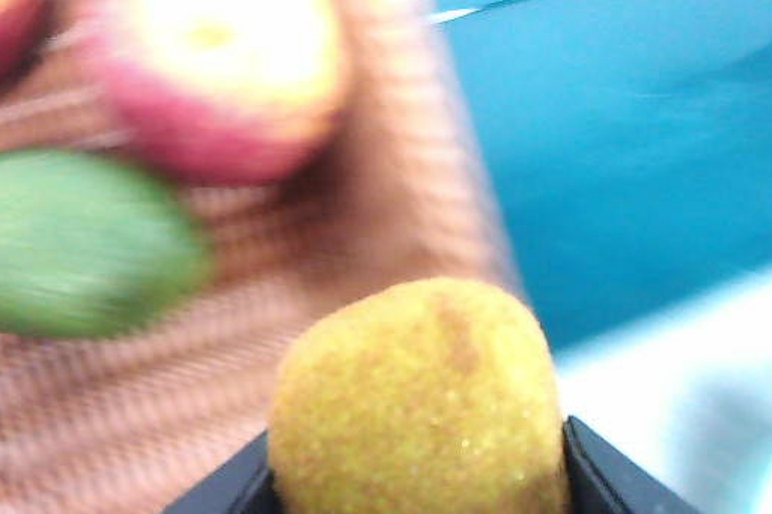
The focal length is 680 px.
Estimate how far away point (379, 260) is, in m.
0.233
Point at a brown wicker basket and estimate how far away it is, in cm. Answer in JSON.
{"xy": [72, 439], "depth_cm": 23.1}
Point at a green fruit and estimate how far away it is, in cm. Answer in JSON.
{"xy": [65, 242], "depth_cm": 19.5}
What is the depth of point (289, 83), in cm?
19.3
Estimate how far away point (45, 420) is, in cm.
23.1
